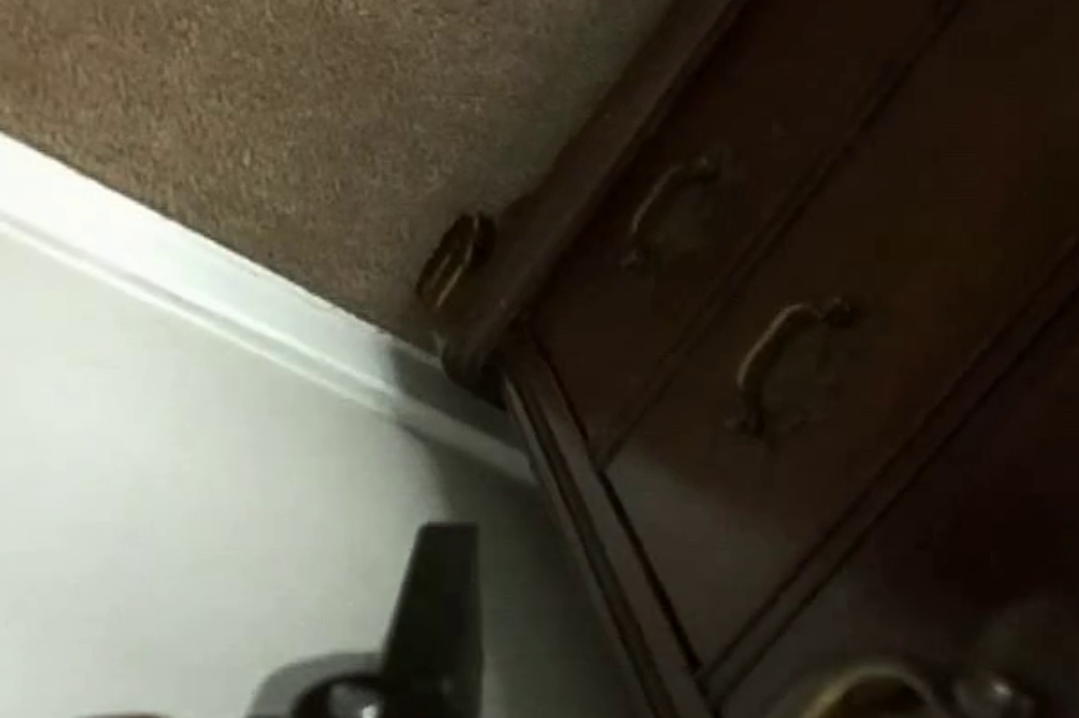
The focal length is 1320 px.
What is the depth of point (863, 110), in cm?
60.6
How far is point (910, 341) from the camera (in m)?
0.509
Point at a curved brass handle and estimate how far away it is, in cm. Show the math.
Pixel: (695, 172)
Edges: (623, 267), (704, 154)
Apparent size = √((704 - 623)² + (267 - 154)²) = 139 px
Actual size ≈ 7.5 cm
Depth = focal length · actual size / apparent size = 1320 · 7.5 / 139 = 71.2 cm
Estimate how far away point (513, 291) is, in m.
0.789
